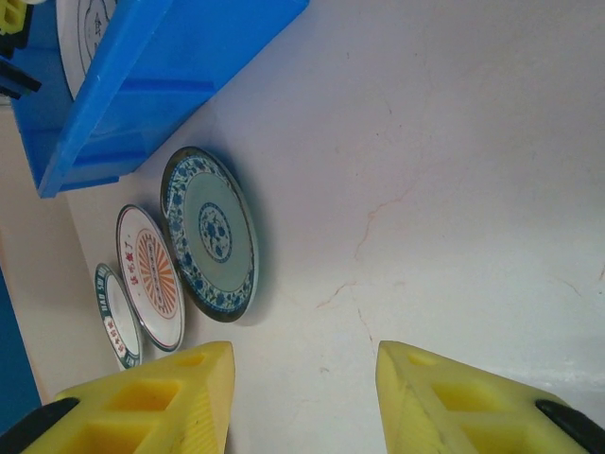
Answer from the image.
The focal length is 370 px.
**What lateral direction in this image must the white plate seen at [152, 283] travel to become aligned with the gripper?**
Right

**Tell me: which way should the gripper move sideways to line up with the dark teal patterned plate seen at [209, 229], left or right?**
Left

